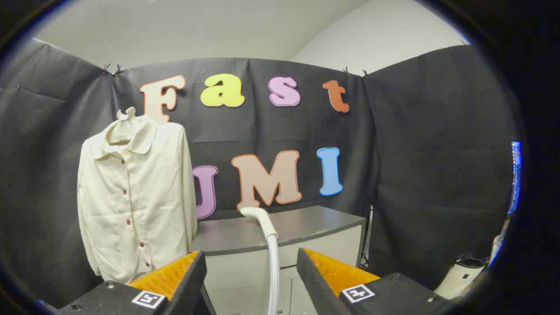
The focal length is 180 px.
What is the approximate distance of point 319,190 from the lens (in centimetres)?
104.4

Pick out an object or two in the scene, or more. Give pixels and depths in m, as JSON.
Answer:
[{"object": "cabinet", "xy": [317, 224], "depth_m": 0.568}]

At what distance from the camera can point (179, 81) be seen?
2.789ft

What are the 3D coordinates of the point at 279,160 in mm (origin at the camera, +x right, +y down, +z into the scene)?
(-1, 19, 984)

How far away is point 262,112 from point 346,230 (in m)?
0.783

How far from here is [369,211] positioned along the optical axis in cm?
108.6

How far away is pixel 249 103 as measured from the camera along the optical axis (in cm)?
96.8

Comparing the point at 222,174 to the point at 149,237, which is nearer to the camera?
the point at 149,237

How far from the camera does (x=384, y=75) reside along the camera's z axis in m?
1.013

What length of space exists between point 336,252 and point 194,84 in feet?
3.717

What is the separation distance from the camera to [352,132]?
45.99 inches

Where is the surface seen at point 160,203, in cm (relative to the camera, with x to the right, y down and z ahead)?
(-32.2, 14.1, 40.5)

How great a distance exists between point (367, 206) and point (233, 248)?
997 mm

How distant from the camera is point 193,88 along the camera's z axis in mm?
877

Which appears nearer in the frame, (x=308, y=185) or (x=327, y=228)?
(x=327, y=228)

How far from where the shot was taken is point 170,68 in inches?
33.18

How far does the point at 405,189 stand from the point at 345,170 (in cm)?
42.7

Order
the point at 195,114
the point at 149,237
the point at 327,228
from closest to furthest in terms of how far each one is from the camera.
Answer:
the point at 149,237 < the point at 327,228 < the point at 195,114
